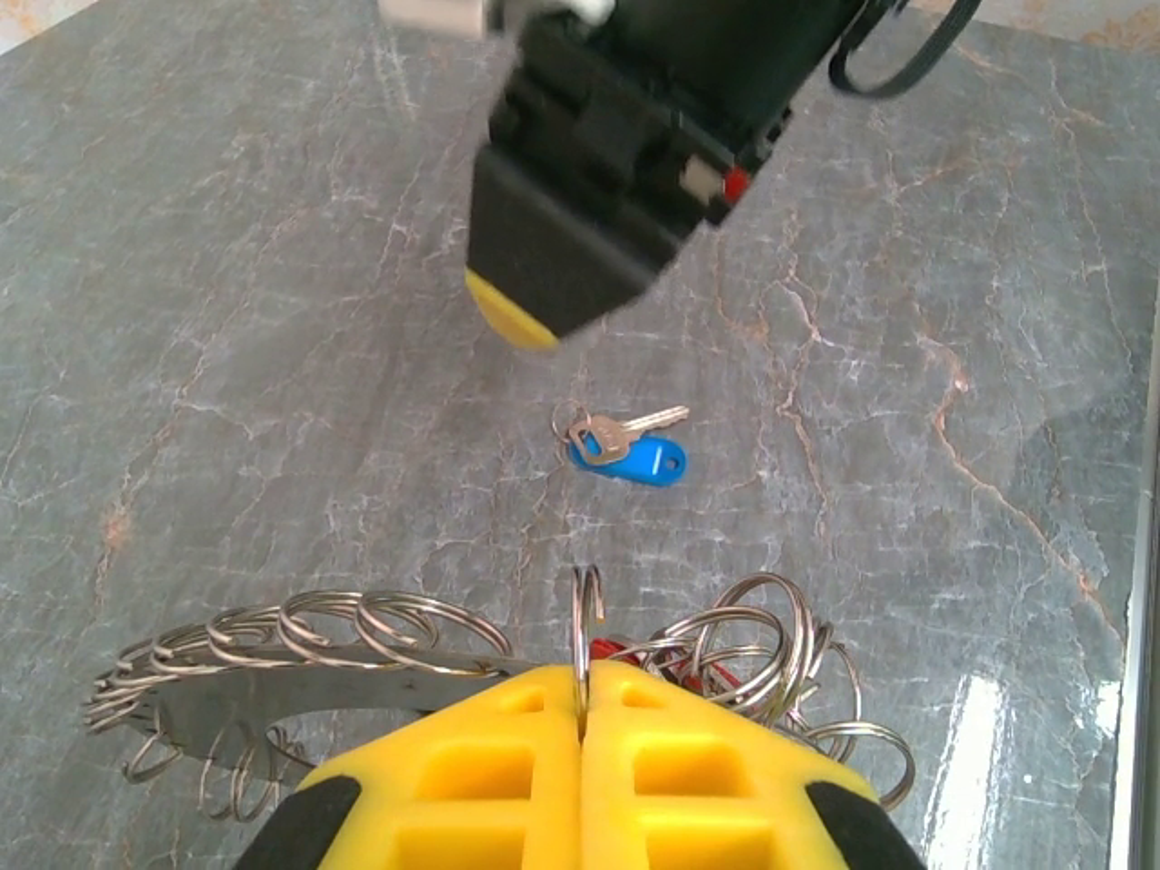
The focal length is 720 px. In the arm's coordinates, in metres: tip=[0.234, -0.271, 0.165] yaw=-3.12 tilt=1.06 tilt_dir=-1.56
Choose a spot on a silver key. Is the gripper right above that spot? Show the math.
Silver key: at (613, 435)
Spot straight below the gripper: (574, 834)
Gap right in the picture ~ 0.016 m
Gap up in the picture ~ 0.148 m
Picture right, in the arm's axes = (cos(yaw), sin(yaw)) = (cos(-3.12), sin(-3.12)) = (-1.000, -0.022)
Picture up, in the arm's axes = (-sin(yaw), cos(yaw)) = (0.022, -1.000)
Move = gap right * picture right + gap up * picture up = 0.016 * (-1.000, -0.022) + 0.148 * (0.022, -1.000) = (-0.013, -0.148) m
New position = tip + move = (0.234, -0.271) + (-0.013, -0.148) = (0.221, -0.419) m
Distance to move = sqrt((-0.013)**2 + (-0.148)**2) = 0.149 m
Lined up (within 0.02 m)? 0.149 >= 0.02, so no
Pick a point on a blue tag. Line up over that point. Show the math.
Blue tag: at (655, 463)
Spot straight below the gripper: (574, 834)
Gap right in the picture ~ 0.033 m
Gap up in the picture ~ 0.133 m
Picture right, in the arm's axes = (cos(yaw), sin(yaw)) = (cos(-3.12), sin(-3.12)) = (-1.000, -0.022)
Picture up, in the arm's axes = (-sin(yaw), cos(yaw)) = (0.022, -1.000)
Move = gap right * picture right + gap up * picture up = 0.033 * (-1.000, -0.022) + 0.133 * (0.022, -1.000) = (-0.030, -0.134) m
New position = tip + move = (0.234, -0.271) + (-0.030, -0.134) = (0.204, -0.405) m
Distance to move = sqrt((-0.030)**2 + (-0.134)**2) = 0.137 m
Lined up to begin with (within 0.02 m)? 0.137 >= 0.02, so no
